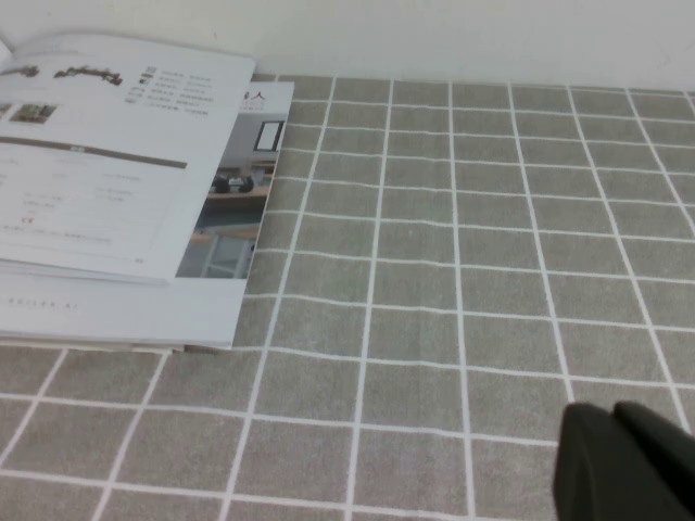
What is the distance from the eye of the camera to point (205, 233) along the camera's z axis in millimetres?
384

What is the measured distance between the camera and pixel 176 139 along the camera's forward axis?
456 millimetres

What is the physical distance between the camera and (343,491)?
0.273 m

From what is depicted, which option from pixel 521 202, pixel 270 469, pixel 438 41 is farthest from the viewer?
pixel 438 41

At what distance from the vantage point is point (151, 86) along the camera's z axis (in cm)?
50.5

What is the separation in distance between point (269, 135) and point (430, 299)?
0.628 ft

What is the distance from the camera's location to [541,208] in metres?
0.429

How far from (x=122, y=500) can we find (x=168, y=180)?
0.706ft

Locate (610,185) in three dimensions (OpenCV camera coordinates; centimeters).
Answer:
(18.1, -6.1, 45.2)

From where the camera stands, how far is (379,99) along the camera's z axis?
53.7 centimetres

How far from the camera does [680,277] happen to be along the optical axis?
1.255ft

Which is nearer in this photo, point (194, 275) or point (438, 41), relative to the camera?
point (194, 275)

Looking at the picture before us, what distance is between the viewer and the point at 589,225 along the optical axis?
0.417m

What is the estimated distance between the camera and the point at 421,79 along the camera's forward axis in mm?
564

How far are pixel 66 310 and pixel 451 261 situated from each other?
21.0cm

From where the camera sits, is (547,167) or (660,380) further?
(547,167)

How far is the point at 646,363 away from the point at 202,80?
14.94 inches

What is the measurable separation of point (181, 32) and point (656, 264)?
408 mm

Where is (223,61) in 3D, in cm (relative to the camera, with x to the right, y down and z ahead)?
(-10.1, -17.8, 55.0)

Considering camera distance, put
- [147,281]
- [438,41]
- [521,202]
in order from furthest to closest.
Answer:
1. [438,41]
2. [521,202]
3. [147,281]

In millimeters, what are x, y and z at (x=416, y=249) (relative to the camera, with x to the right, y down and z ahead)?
(43, -16, 395)

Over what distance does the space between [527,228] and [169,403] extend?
239 mm

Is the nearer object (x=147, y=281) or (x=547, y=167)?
(x=147, y=281)
